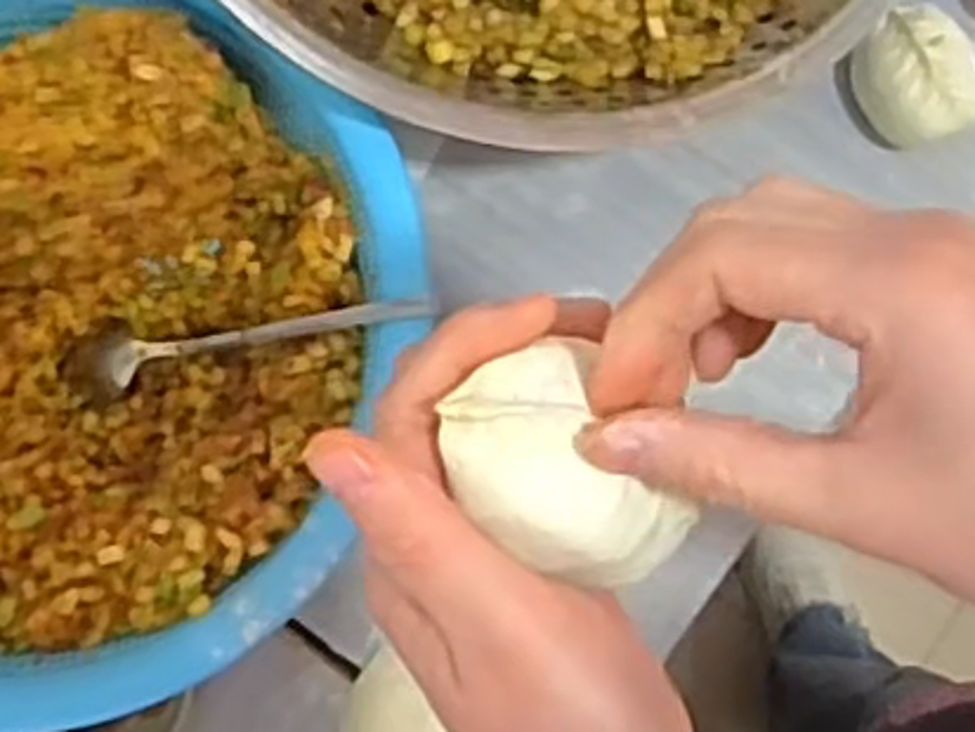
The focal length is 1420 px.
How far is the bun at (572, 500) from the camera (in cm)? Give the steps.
Endpoints: (483, 364), (631, 587)
Actual size ≈ 6.2 cm
Size in pixels = √((631 - 483)² + (587 - 364)²) = 268 px
Distance = focal length · actual size / size in pixels = 1420 · 6.2 / 268 = 32.9 cm
